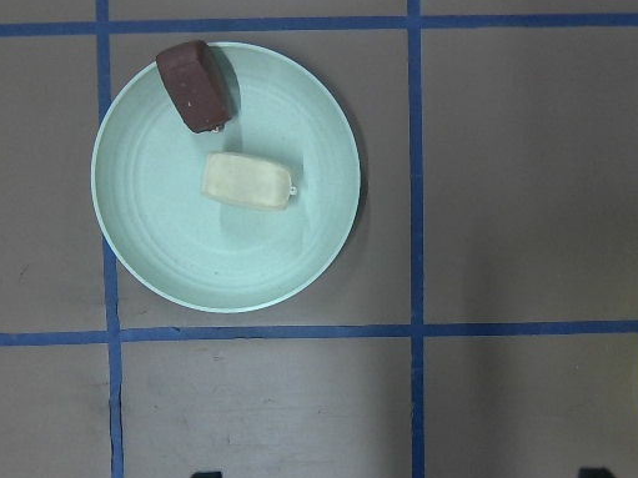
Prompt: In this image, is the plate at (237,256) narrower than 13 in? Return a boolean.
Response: True

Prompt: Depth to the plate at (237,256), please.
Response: About 45.4 cm from the camera.

